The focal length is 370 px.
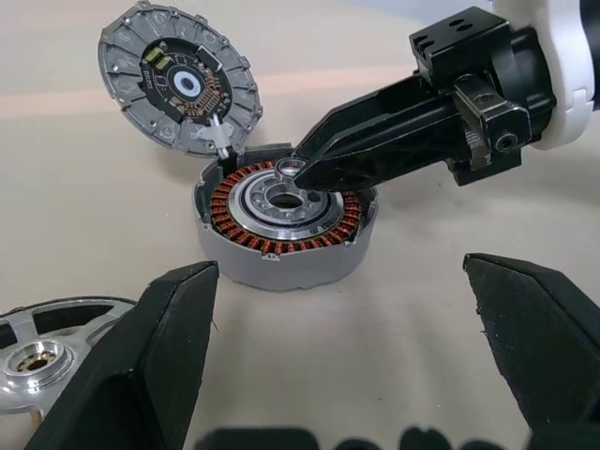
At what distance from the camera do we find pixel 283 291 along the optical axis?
17.3cm

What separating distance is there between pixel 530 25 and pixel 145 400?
16.4 centimetres

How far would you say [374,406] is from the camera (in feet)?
0.459

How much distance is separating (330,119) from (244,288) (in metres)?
0.091

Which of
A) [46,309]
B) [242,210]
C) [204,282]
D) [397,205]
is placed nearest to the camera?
[204,282]

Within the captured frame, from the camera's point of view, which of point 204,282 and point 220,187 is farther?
point 220,187

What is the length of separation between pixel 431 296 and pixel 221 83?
163 mm

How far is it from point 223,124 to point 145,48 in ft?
0.172

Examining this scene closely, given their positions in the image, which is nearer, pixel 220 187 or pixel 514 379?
pixel 514 379

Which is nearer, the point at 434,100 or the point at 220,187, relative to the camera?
the point at 434,100

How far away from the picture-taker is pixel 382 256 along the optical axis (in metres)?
0.199

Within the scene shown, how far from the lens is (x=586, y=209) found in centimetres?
25.0

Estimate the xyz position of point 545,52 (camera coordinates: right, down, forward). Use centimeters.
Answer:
(8.6, -6.3, 13.0)

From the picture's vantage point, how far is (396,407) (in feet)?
0.462

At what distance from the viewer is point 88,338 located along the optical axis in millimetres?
121

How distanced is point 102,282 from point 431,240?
172 millimetres

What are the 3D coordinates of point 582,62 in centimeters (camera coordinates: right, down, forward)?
(9.7, -5.8, 12.7)

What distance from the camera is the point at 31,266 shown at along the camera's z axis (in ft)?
0.546

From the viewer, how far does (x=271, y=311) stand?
0.544 feet

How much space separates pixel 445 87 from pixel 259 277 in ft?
0.360

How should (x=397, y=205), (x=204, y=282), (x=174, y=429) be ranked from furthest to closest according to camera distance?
(x=397, y=205)
(x=204, y=282)
(x=174, y=429)

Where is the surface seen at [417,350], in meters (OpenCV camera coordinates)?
(0.049, 0.054, 0.160)

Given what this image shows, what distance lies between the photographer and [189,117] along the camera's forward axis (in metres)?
0.192
